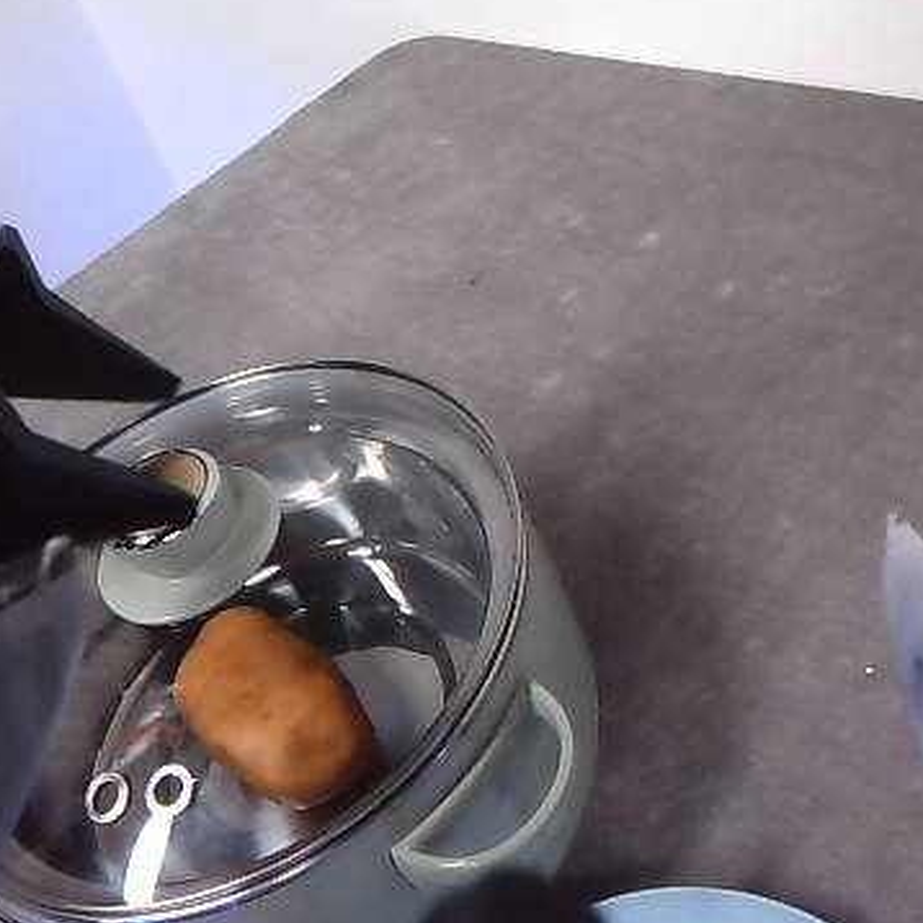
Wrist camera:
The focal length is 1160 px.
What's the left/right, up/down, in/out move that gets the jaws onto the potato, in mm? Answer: 85 mm left / 216 mm down / 251 mm forward.
